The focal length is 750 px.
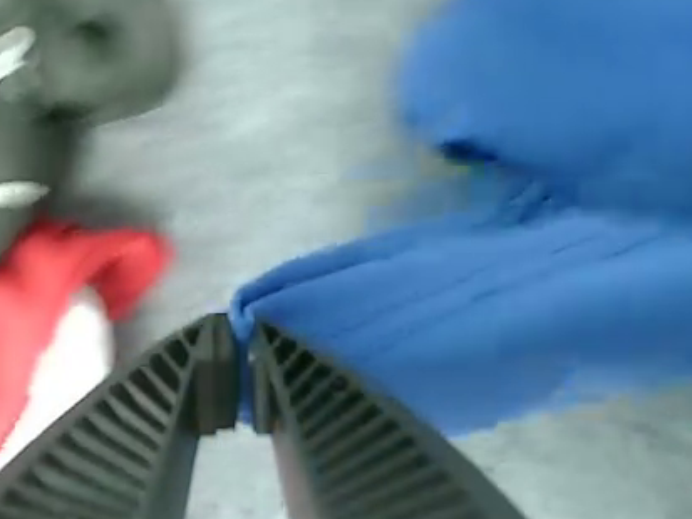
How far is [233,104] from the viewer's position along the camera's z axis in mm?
280

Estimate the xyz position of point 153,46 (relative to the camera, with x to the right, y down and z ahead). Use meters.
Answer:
(-0.071, -0.079, 0.270)

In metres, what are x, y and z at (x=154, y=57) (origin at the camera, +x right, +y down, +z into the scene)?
(-0.070, -0.074, 0.269)

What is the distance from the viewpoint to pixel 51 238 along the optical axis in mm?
251

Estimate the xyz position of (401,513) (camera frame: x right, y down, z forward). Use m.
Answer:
(0.006, 0.029, 0.089)

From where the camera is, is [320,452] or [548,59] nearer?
[320,452]

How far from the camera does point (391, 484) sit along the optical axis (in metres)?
0.094

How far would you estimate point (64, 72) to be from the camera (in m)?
0.249

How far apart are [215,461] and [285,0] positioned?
174 mm

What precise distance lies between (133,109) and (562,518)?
0.209 metres

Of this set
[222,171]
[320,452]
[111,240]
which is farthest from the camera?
[222,171]

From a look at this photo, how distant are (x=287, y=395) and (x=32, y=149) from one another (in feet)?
0.576

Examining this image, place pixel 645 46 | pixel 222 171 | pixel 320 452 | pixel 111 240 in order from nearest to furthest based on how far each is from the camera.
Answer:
pixel 320 452
pixel 645 46
pixel 111 240
pixel 222 171

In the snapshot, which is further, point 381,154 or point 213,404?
point 381,154

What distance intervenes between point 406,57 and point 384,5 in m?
0.021

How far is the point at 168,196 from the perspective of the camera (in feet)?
0.933

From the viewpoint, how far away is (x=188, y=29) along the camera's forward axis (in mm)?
281

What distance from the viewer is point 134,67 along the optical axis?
26.4 centimetres

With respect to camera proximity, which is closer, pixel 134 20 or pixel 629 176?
pixel 629 176

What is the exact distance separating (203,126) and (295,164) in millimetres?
39

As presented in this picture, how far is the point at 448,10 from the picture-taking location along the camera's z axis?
0.268m

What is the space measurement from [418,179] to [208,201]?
0.079 m

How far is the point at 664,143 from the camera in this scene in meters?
0.232
